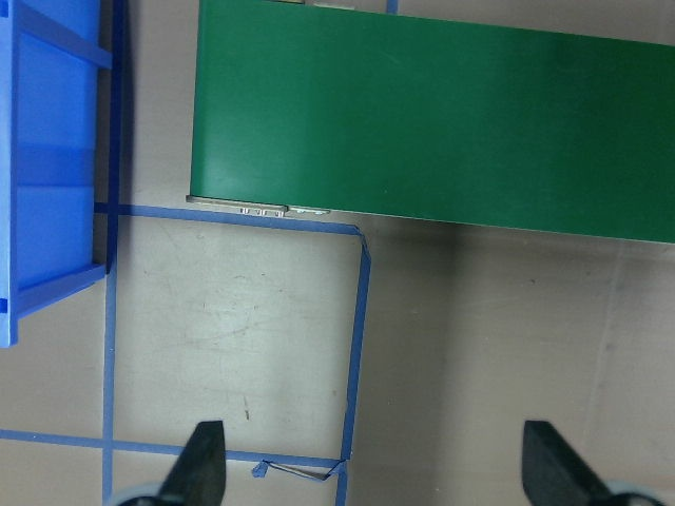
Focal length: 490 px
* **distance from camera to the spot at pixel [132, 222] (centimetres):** 45.9
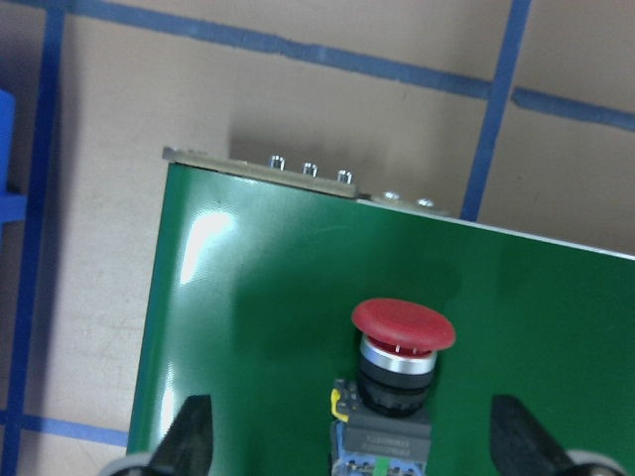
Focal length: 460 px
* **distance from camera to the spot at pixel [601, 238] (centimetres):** 26.2
